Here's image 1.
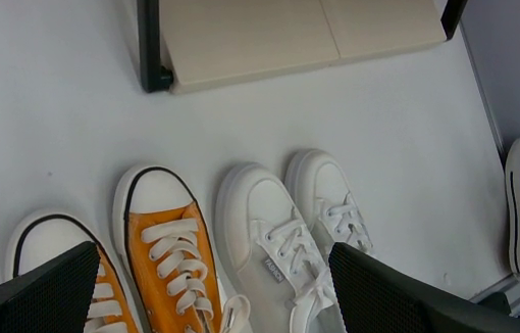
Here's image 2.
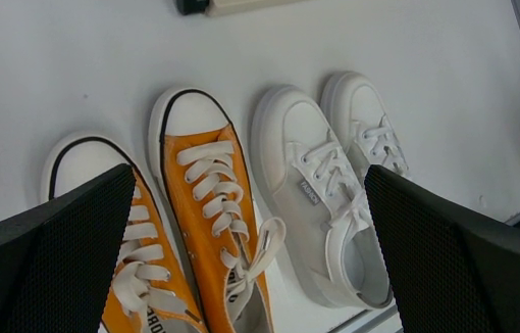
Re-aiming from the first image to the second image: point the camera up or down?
down
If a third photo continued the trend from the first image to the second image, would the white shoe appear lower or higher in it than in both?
higher
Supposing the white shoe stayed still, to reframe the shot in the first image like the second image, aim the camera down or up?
down
